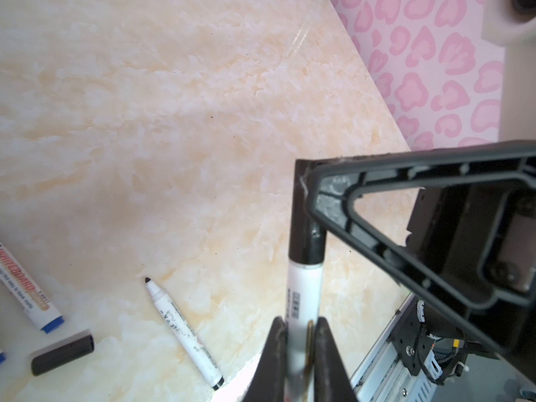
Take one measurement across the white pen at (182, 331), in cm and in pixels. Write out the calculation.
Physical size ≈ 12.6 cm
Edges: (146, 277), (220, 386)
Size in pixels = √((220 − 146)² + (386 − 277)²) = 132 px
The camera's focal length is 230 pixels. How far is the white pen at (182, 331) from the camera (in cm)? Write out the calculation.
Distance = focal length × physical size ÷ size in pixels = 230 × 12.6 ÷ 132 = 22.0 cm
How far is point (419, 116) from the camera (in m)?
0.61
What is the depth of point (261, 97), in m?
0.39
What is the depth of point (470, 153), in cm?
6.8
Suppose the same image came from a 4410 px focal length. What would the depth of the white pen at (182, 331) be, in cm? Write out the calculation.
Distance = focal length × physical size ÷ size in pixels = 4410 × 12.6 ÷ 132 = 421.0 cm
